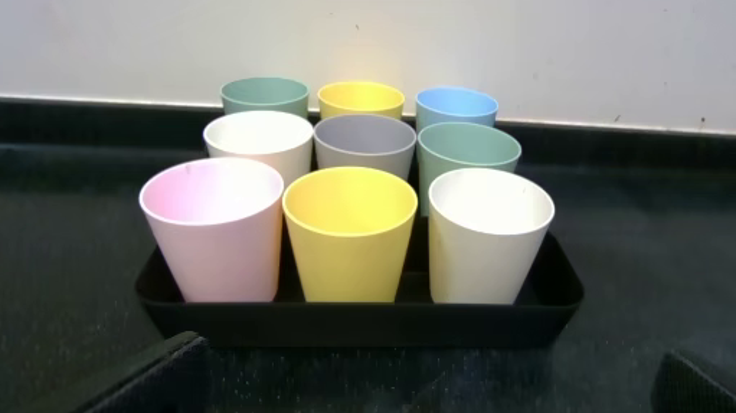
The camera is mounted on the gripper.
If a sideways scanning beam hits the pink cup near (208, 199) after the yellow cup near (349, 203), is it travelling toward the left or right? -> left
If the image were mirrored left-to-right, which side would the yellow cup near (349, 203) be on relative to the pink cup near (208, 199), left or right? -> left
